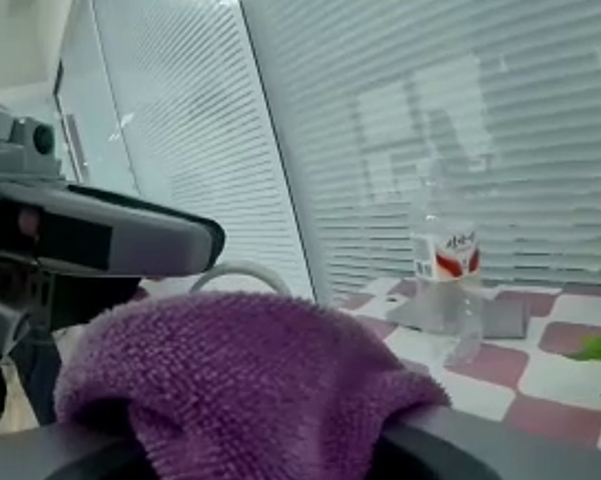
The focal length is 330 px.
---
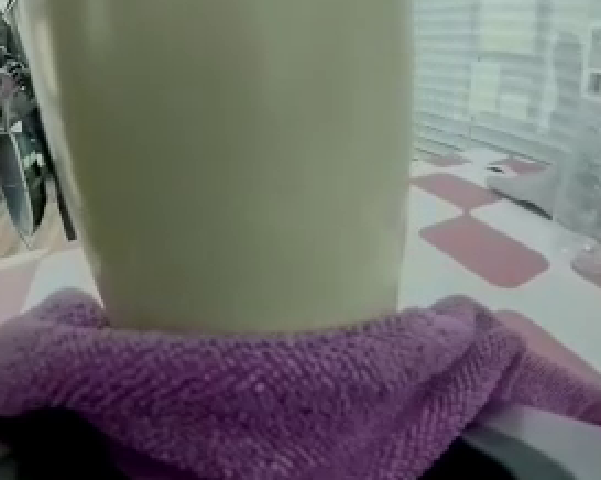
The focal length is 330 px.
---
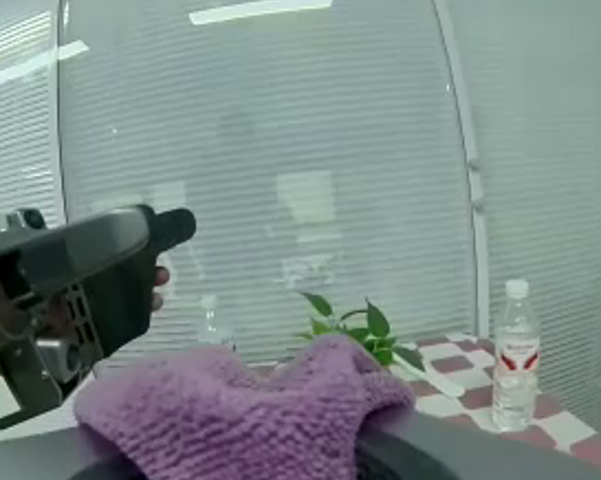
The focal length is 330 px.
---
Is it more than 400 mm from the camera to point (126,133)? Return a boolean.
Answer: true
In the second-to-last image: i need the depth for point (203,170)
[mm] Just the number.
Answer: 55
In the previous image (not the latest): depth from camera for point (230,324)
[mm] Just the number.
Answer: 68
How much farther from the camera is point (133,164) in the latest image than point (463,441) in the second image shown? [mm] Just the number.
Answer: 728
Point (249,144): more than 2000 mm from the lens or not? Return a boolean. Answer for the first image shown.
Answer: false
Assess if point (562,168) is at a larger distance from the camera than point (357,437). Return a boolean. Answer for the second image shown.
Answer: true
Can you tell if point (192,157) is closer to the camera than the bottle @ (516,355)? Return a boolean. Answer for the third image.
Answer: false
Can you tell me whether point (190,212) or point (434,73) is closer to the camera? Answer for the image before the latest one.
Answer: point (190,212)
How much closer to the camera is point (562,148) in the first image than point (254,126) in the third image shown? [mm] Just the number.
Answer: 410
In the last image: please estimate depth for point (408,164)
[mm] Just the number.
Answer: 815
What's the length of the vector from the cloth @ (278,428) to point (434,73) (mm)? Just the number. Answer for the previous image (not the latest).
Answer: 593
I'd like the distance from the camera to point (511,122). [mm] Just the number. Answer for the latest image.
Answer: 802
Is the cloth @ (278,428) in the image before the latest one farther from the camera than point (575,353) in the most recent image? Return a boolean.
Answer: false
